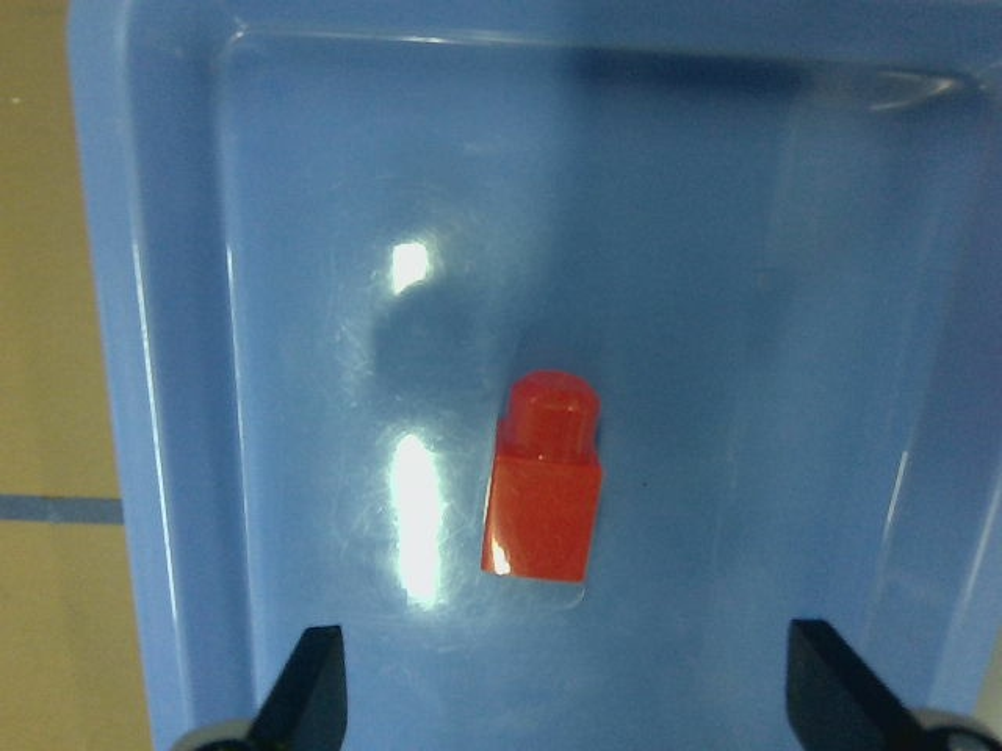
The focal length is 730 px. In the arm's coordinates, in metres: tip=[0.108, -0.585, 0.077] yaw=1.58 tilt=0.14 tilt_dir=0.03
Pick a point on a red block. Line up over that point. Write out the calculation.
Red block: at (542, 493)
Where the gripper would land: (548, 535)
Offset right in the image ≈ -0.002 m
Offset up in the image ≈ 0.013 m
Image right, in the arm's axes = (cos(yaw), sin(yaw)) = (cos(1.58), sin(1.58)) = (-0.009, 1.000)
Image up, in the arm's axes = (-sin(yaw), cos(yaw)) = (-1.000, -0.009)
Move = offset right * image right + offset up * image up = -0.002 * (-0.009, 1.000) + 0.013 * (-1.000, -0.009) = (-0.013, -0.002) m
Target = tip + move = (0.108, -0.585) + (-0.013, -0.002) = (0.095, -0.587) m
Distance to move = sqrt((-0.013)^2 + (-0.002)^2) = 0.013 m
Lined up before the move (within 0.02 m)? 0.013 < 0.02, so yes
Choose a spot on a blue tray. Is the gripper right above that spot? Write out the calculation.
Blue tray: at (143, 390)
Where the gripper would land: (548, 535)
Offset right in the image ≈ -0.112 m
Offset up in the image ≈ 0.044 m
Image right, in the arm's axes = (cos(yaw), sin(yaw)) = (cos(1.58), sin(1.58)) = (-0.009, 1.000)
Image up, in the arm's axes = (-sin(yaw), cos(yaw)) = (-1.000, -0.009)
Move = offset right * image right + offset up * image up = -0.112 * (-0.009, 1.000) + 0.044 * (-1.000, -0.009) = (-0.043, -0.112) m
Target = tip + move = (0.108, -0.585) + (-0.043, -0.112) = (0.065, -0.697) m
Distance to move = sqrt((-0.043)^2 + (-0.112)^2) = 0.120 m
Lined up (within 0.02 m)? 0.120 >= 0.02, so no
